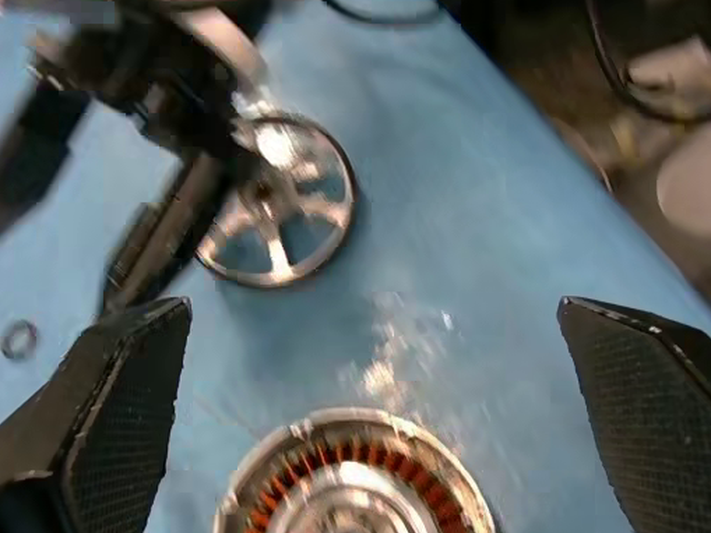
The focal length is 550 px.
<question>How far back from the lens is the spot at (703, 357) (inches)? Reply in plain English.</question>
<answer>The spot at (703, 357) lies at roughly 2.9 inches from the camera.</answer>
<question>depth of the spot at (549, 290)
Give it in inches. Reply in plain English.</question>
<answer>The distance from the camera to the spot at (549, 290) is 8.8 inches.</answer>
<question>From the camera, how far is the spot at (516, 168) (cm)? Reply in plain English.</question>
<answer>The estimated depth of the spot at (516, 168) from the camera is 25.0 centimeters.</answer>
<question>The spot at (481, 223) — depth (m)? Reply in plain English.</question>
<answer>The distance from the camera to the spot at (481, 223) is 0.242 meters.</answer>
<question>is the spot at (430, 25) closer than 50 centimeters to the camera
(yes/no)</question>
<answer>yes</answer>
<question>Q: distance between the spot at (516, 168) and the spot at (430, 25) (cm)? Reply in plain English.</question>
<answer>The direct distance between the spot at (516, 168) and the spot at (430, 25) works out to 10.1 centimeters.</answer>
